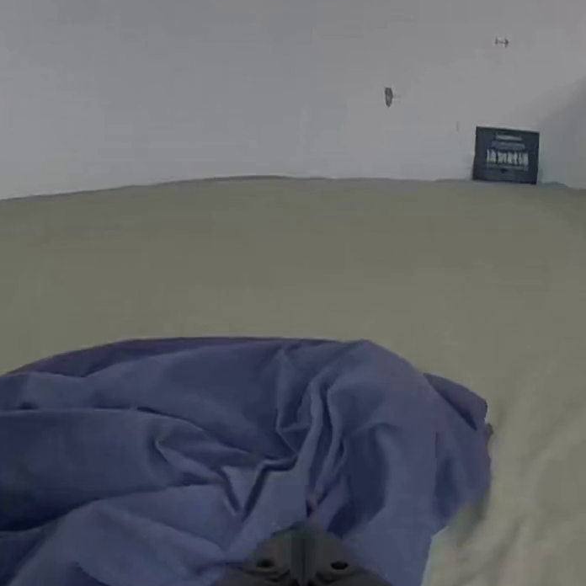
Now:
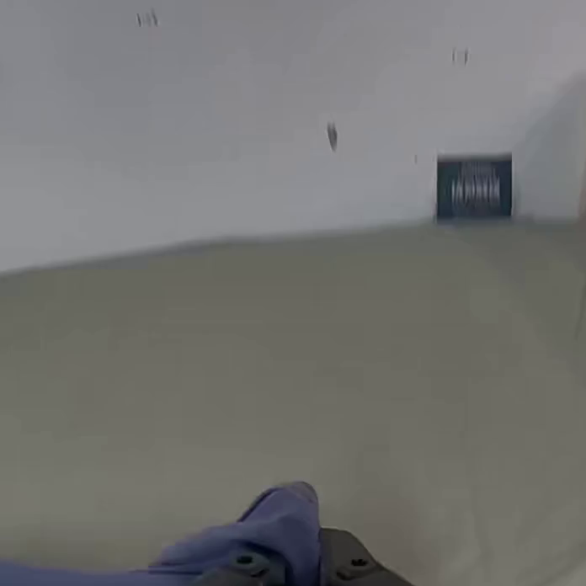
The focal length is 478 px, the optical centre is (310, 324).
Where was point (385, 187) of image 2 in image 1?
[425, 147]
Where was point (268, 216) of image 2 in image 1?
[320, 163]
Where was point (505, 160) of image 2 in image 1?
[533, 136]
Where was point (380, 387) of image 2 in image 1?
[459, 257]
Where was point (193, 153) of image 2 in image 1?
[259, 96]
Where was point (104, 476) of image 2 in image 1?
[210, 300]
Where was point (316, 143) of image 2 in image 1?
[372, 100]
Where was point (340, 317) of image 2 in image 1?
[409, 220]
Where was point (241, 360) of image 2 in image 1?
[327, 237]
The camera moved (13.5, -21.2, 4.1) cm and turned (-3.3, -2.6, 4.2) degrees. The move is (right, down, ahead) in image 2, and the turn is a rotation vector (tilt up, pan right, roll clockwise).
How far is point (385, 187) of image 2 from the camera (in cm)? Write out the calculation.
Same point in image 1: (425, 147)
Lens distortion: too large to triangulate
Estimated depth ≈ 101.6 cm
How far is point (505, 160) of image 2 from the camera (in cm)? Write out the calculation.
Same point in image 1: (533, 136)
Lens distortion: too large to triangulate
Estimated depth ≈ 99.0 cm
